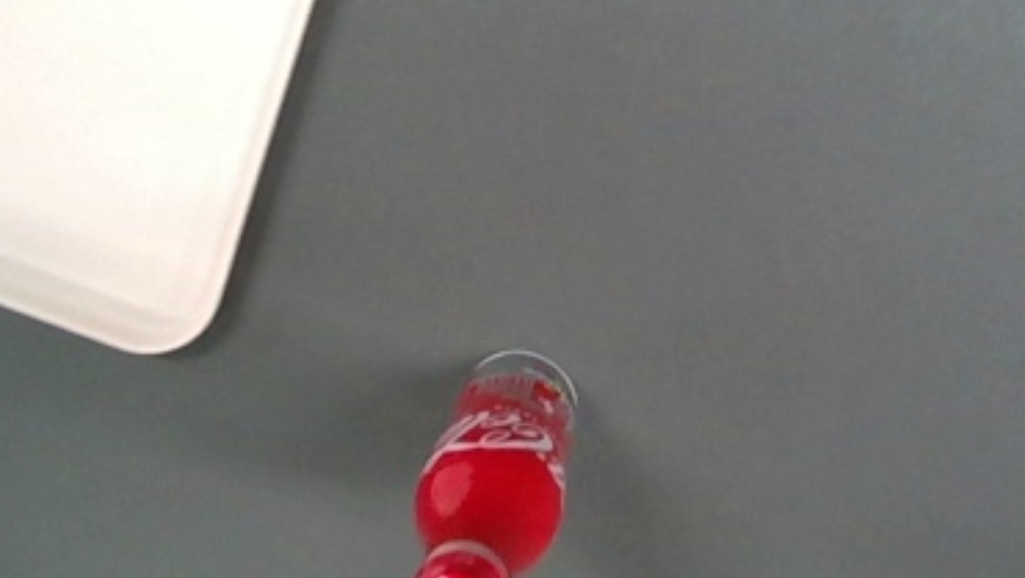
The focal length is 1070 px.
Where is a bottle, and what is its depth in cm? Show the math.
Pixel: (490, 501)
Edges: (421, 473), (552, 538)
Size in the image = √((552 - 421)² + (538 - 473)²) = 146 px
Real size ≈ 5.1 cm
Depth = focal length · real size / size in the image = 1070 · 5.1 / 146 = 37.4 cm
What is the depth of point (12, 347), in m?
0.484
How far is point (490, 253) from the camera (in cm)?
47.2
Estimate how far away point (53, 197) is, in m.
0.466
